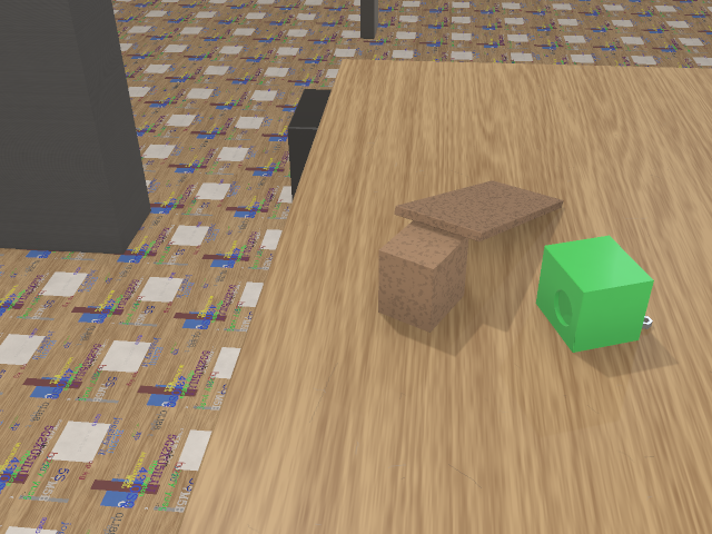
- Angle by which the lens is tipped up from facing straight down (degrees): 55
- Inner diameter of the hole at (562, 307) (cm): 3
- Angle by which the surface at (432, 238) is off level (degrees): 0
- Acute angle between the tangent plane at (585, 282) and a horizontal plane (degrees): 0
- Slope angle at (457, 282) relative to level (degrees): 90
